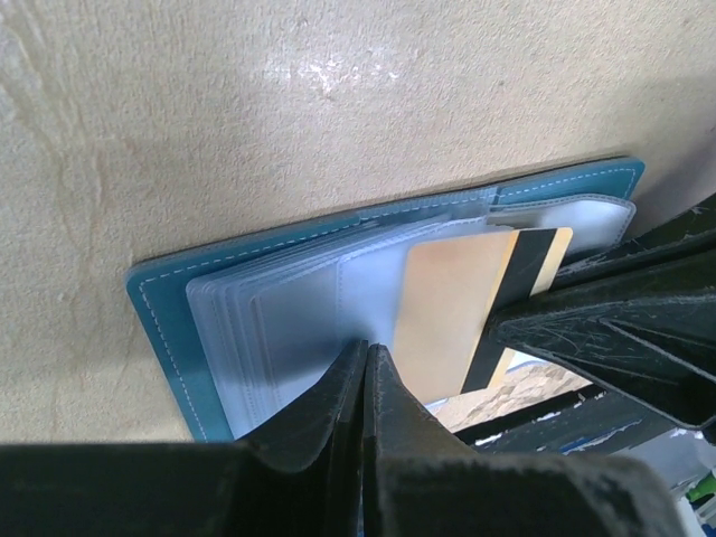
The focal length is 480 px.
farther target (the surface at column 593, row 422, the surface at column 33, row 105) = The surface at column 593, row 422
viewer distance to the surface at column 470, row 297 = 155 millimetres
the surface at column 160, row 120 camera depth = 96 millimetres
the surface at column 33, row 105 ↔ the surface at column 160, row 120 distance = 20 millimetres
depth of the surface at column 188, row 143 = 101 millimetres
